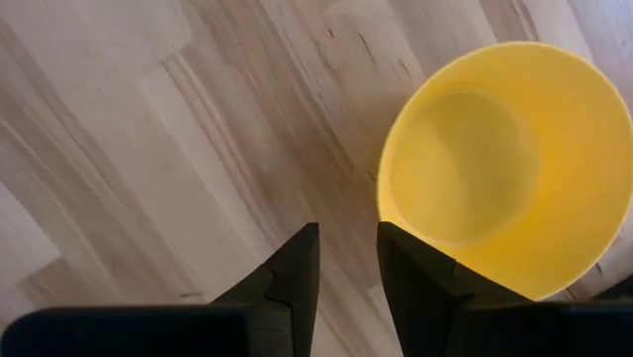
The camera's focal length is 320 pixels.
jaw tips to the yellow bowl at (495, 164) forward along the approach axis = 3.5 inches
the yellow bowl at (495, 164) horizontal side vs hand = right
